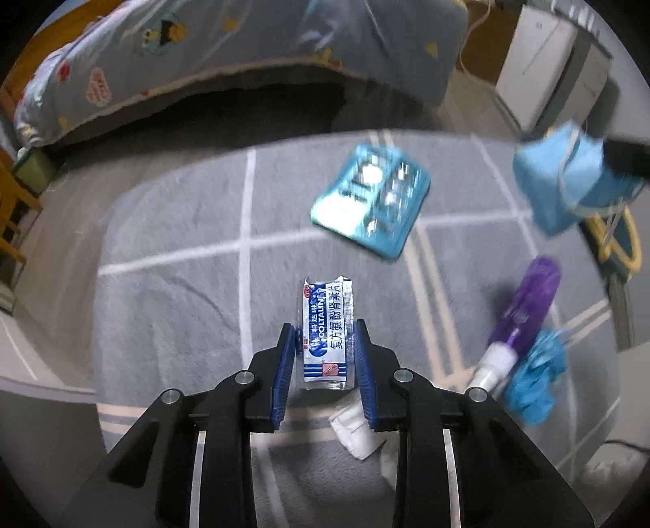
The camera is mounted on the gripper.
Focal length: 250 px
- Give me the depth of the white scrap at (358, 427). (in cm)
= 11.8
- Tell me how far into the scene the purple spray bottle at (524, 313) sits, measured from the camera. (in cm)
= 12.1
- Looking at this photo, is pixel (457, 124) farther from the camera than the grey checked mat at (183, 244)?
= Yes.
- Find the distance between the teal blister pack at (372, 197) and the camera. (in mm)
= 178
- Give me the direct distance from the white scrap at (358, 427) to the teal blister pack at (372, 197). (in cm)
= 15.4
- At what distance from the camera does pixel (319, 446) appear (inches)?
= 4.7
